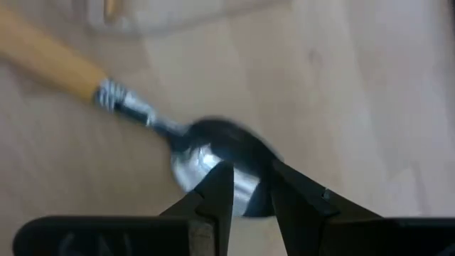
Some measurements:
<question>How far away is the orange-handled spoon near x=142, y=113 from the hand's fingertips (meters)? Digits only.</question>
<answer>0.055</answer>
